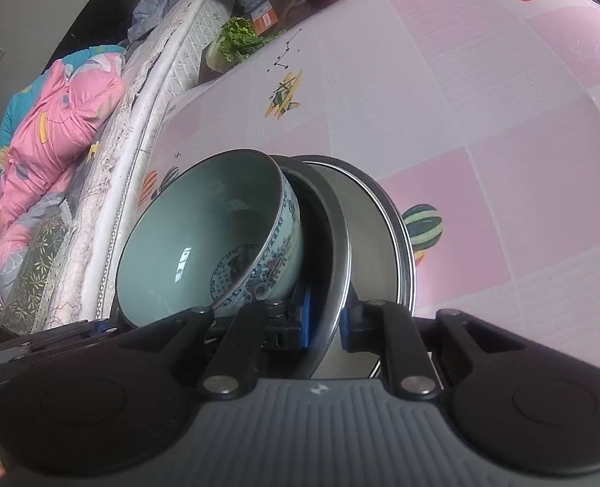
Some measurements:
Input: At what distance from the camera does point column 250, row 168 appear?
Output: about 17.0 centimeters
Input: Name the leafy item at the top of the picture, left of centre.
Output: green leafy vegetables
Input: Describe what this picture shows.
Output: A black gripper is at a stack of a pale green patterned bowl, a dark metal-rimmed bowl and a round metal dish on a pink and white checked surface, with leafy greens and a bed with colourful bedding behind.
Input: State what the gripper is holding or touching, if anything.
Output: a dark bowl with a shiny metal rim
